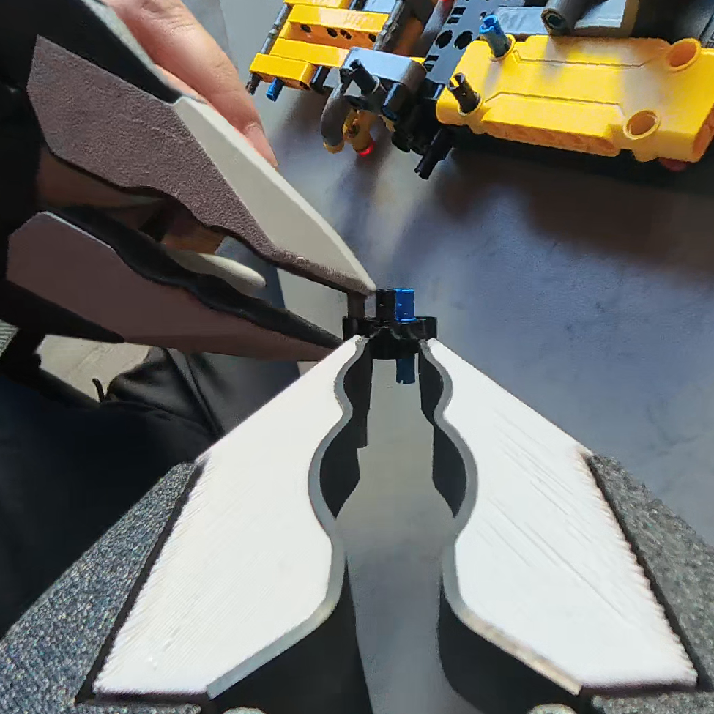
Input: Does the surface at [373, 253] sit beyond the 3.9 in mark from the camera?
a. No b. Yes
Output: b.
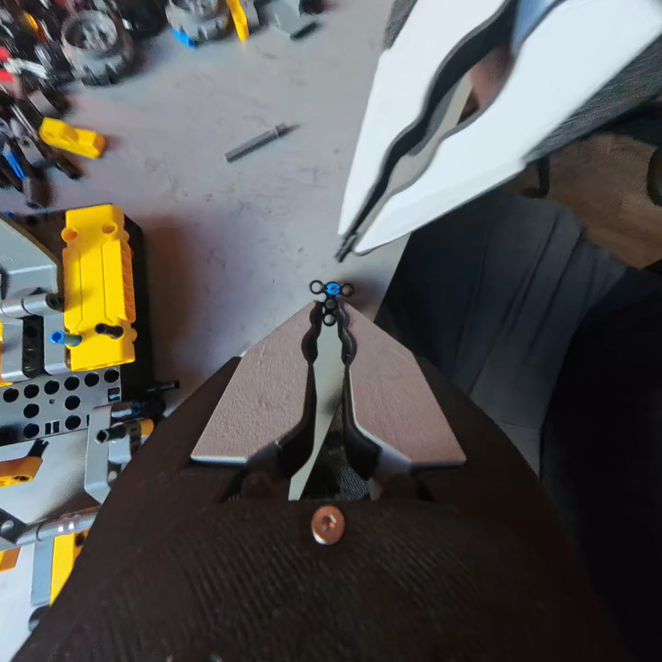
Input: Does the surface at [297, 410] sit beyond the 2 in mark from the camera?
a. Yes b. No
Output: a.
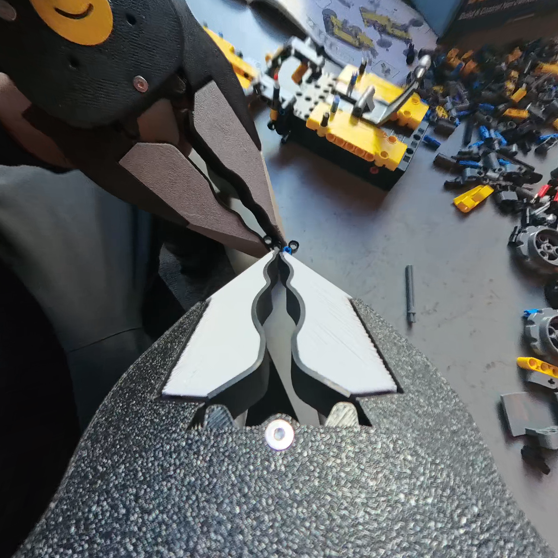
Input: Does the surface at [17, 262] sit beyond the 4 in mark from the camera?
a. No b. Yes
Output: b.
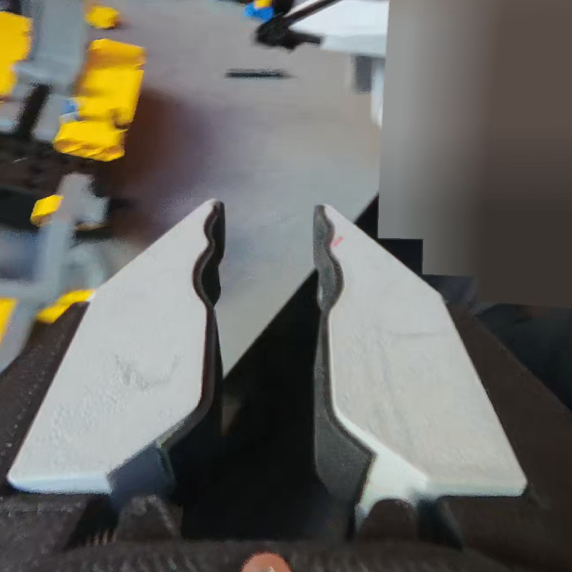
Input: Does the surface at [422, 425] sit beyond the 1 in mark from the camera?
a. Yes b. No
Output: a.
